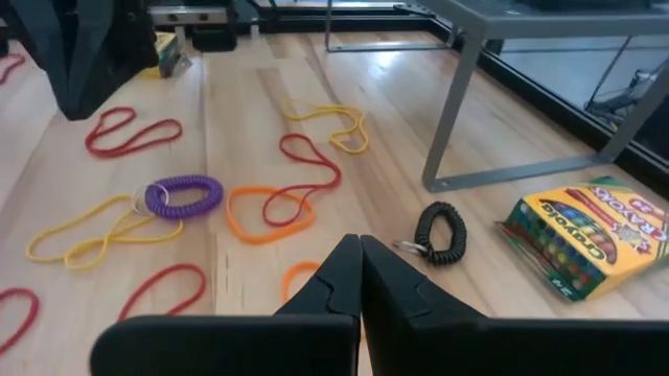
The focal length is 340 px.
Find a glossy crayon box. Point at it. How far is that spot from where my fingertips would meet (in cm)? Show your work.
Where the fingertips would meet: at (364, 248), depth ~ 10.9 cm
Glossy crayon box: at (591, 229), depth ~ 22.6 cm
Ahead = object depth - fingertip depth = 22.6 - 10.9 = 11.7 cm
Right of the fingertips ~ 16.4 cm
Down from the fingertips ~ 0.7 cm
Distance = sqrt(ahead**2 + right**2 + down**2) = sqrt(11.7**2 + 16.4**2 + 0.7**2) = 20.2 cm
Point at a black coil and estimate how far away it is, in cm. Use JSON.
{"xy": [440, 257], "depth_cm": 22.2}
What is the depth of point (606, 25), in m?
0.22
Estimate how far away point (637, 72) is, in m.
2.85
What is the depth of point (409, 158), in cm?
31.7
